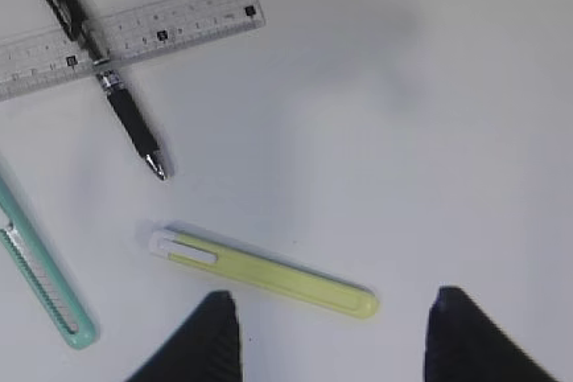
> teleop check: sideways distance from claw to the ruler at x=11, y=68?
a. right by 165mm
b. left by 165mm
b.
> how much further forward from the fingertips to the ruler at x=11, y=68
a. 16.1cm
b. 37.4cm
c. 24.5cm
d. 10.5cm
c.
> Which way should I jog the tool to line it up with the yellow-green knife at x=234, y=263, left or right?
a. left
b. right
a.
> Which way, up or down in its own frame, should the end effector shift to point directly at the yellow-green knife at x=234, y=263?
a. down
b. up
a.
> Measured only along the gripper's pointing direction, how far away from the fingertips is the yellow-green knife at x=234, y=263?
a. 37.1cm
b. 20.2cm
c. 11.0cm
b.
